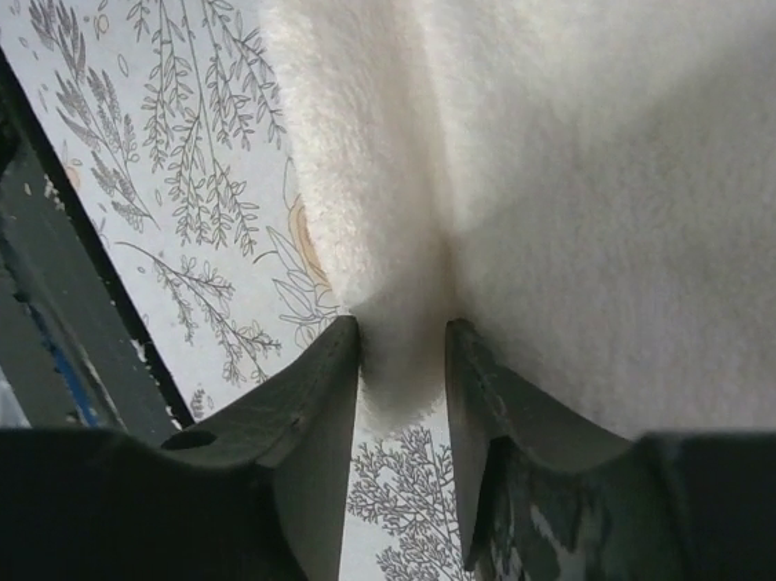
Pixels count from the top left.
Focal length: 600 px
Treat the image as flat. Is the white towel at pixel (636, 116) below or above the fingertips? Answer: Above.
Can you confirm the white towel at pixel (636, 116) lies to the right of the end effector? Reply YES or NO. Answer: YES.
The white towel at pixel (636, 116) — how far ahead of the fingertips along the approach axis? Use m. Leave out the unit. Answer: 0.011
